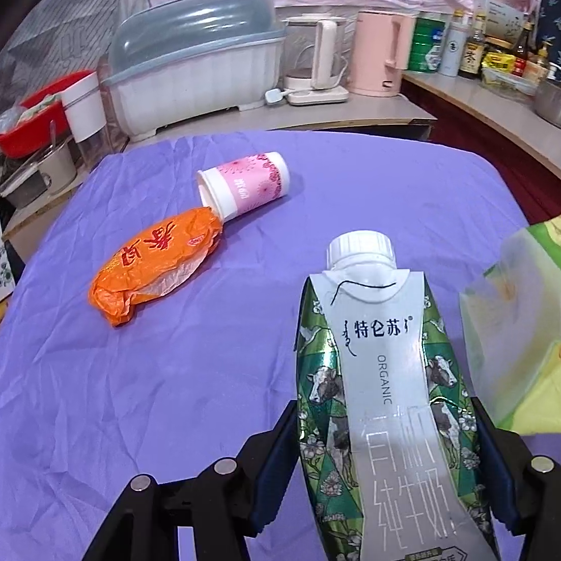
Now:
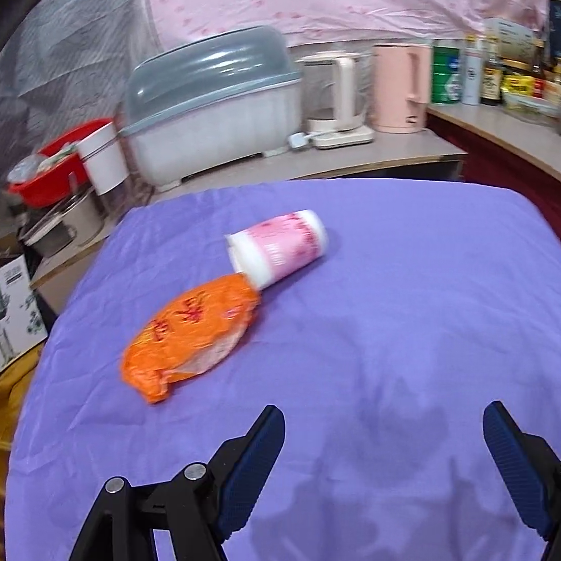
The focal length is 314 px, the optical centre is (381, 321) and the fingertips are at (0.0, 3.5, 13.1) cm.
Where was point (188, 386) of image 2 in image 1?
[150, 307]
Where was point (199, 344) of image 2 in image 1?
[164, 267]
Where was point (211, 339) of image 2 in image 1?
[175, 263]
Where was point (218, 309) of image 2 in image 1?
[183, 237]
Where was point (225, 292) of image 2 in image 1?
[191, 223]
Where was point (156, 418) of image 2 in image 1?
[117, 339]
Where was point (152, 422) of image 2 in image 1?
[114, 343]
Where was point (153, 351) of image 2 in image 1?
[120, 275]
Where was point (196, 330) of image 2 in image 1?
[162, 256]
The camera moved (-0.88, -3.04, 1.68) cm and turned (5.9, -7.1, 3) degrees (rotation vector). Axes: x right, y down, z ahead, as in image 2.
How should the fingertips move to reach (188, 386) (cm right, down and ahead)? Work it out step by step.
Same point in image 1: (150, 307)
Lens distortion: too large to triangulate
Depth: about 21.7 cm
Right of the camera: about -15.8 cm
Down from the camera: about 5.3 cm
Offset = (right, down, depth) - fingertips = (-15.8, 5.3, 21.7) - (0.0, 3.5, 13.1) = (-15.8, 1.8, 8.6) cm
Would closing now pinch that exact spot? no
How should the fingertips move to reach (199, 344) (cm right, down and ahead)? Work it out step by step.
Same point in image 1: (164, 267)
Lens distortion: too large to triangulate
Depth: about 21.9 cm
Right of the camera: about -14.5 cm
Down from the camera: about 1.8 cm
Offset = (right, down, depth) - fingertips = (-14.5, 1.8, 21.9) - (0.0, 3.5, 13.1) = (-14.5, -1.7, 8.8) cm
Would closing now pinch that exact spot? no
